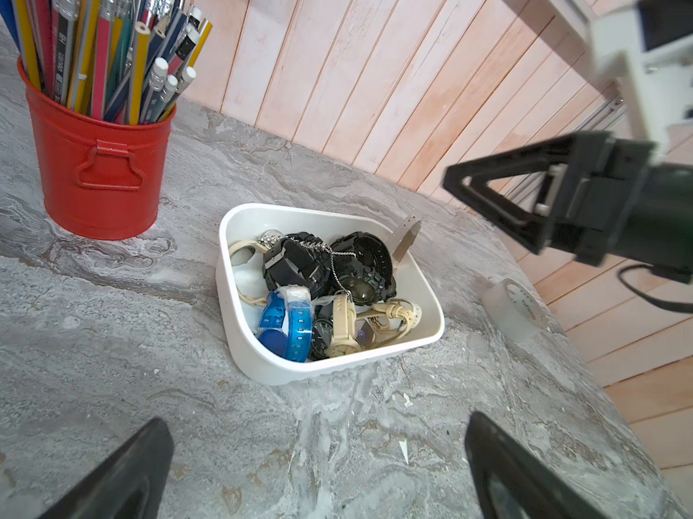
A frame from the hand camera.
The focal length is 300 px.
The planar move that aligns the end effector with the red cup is 16 cm left and 4 cm up.
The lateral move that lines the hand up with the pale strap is 10 cm right.
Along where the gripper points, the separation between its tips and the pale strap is 25 cm.
